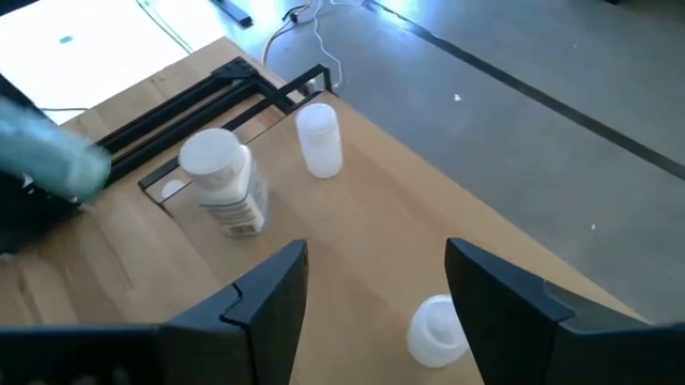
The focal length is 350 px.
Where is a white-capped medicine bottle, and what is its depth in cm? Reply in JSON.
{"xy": [217, 164], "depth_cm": 22.3}
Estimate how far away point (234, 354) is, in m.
0.05
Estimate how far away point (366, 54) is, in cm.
193.1
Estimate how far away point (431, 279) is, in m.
0.26
